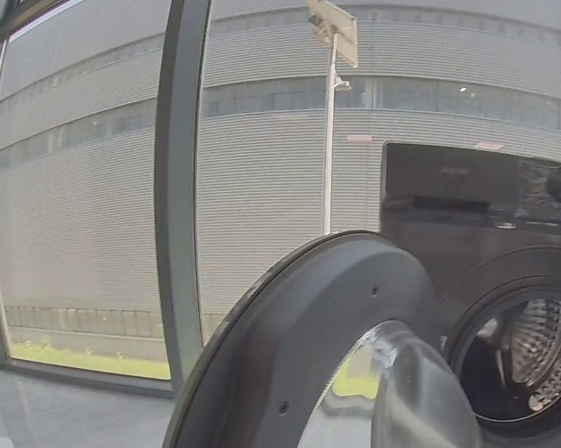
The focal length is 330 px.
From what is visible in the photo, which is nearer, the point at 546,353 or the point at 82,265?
the point at 546,353

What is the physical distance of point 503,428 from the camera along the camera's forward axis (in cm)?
45.4

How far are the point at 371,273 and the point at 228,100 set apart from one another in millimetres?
1198

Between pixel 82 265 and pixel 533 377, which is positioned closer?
pixel 533 377

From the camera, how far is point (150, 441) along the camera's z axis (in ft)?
3.294

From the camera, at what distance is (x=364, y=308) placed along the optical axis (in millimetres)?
253

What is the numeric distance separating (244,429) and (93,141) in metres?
1.549

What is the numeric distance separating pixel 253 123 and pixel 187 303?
0.707m

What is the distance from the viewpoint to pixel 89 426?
1105mm

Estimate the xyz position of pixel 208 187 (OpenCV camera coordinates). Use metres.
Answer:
(-0.275, -0.142, 1.315)

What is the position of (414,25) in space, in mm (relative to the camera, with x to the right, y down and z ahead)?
(435, -758, 1117)

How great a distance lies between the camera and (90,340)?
1.492 meters

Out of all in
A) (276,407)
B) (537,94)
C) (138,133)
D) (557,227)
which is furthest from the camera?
(138,133)

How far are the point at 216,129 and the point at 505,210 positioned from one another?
43.57 inches

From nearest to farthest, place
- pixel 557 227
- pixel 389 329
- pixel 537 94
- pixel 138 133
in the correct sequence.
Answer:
pixel 389 329 < pixel 557 227 < pixel 537 94 < pixel 138 133

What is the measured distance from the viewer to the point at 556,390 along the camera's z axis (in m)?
0.446

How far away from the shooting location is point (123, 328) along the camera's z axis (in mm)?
1414

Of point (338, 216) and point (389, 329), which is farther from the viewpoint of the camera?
point (338, 216)

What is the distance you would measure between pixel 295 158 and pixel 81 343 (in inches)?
52.60

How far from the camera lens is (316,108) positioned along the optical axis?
120.4 centimetres

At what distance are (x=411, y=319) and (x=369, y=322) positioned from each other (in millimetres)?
101

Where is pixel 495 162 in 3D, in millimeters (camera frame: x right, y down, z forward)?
(316, -113, 445)

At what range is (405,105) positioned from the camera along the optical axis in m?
1.112
